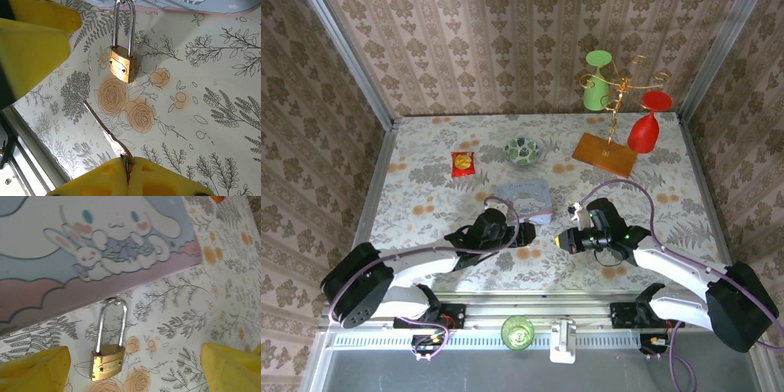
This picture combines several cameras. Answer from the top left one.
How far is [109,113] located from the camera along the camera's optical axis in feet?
0.717

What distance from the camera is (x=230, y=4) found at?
0.438 ft

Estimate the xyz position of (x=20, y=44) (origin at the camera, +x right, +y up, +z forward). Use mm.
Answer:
(-51, 25, 97)

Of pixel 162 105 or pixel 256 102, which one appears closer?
pixel 256 102

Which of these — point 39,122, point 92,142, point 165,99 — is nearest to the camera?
point 165,99

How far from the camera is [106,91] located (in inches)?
8.79

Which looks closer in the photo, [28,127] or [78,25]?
[78,25]

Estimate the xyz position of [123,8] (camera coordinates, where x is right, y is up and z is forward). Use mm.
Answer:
(-8, 91, 215)

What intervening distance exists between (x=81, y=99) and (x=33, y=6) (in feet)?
0.363

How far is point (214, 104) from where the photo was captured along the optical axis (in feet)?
0.510

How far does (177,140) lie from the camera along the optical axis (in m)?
0.172

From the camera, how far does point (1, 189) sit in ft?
1.190

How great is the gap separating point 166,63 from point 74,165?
157 millimetres

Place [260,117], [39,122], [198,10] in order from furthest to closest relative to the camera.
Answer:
[39,122] > [198,10] > [260,117]

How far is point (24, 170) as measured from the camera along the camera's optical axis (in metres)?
0.321

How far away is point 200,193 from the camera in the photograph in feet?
0.212

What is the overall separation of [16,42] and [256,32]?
0.475ft

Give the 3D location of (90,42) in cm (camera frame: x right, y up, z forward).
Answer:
(-4.6, 6.3, 24.4)

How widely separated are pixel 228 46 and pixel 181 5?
0.150 feet

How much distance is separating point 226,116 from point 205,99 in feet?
0.061

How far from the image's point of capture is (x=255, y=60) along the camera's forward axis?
14.1 centimetres

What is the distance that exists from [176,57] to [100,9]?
0.382 feet
